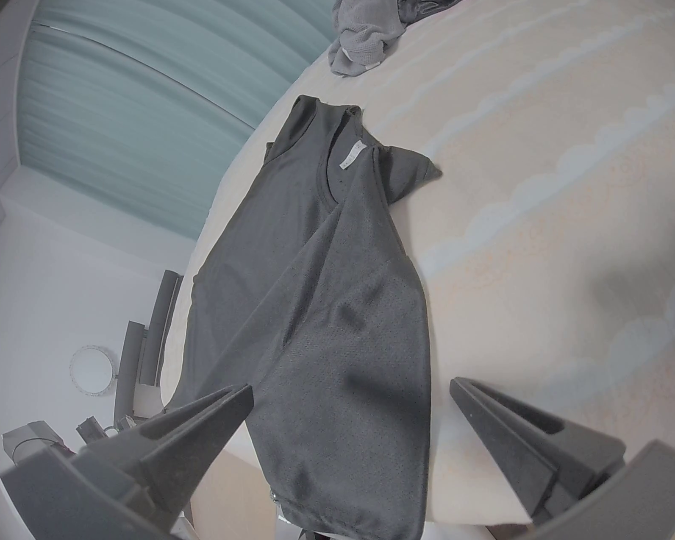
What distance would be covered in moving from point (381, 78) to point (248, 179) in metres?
0.435

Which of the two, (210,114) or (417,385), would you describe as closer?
(417,385)

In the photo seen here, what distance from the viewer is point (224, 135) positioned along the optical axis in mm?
1421

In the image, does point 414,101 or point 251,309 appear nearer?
point 414,101

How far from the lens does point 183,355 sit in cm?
44.3

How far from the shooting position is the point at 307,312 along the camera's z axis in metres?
0.165

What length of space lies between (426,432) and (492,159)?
0.473 feet

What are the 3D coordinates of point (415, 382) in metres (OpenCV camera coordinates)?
(0.036, 0.053, 0.092)

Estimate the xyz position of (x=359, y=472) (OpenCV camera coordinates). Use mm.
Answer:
(11, 108, 90)

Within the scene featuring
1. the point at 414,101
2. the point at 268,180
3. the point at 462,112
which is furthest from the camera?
the point at 268,180

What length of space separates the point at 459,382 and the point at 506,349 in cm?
2.3

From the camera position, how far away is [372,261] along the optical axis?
0.420ft

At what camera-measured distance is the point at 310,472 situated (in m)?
0.110

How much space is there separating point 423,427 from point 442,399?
1.7cm

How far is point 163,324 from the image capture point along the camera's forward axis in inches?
71.96

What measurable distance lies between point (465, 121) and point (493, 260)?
104 mm

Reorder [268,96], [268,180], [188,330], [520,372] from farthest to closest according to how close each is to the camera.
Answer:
1. [268,96]
2. [188,330]
3. [268,180]
4. [520,372]

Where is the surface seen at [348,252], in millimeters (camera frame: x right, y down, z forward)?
(7, -11, 143)

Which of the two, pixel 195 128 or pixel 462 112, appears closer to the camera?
pixel 462 112

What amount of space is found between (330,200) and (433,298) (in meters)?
0.129

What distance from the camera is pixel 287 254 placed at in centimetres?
22.1

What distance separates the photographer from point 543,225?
2.80 inches

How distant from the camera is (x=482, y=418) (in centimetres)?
5.5
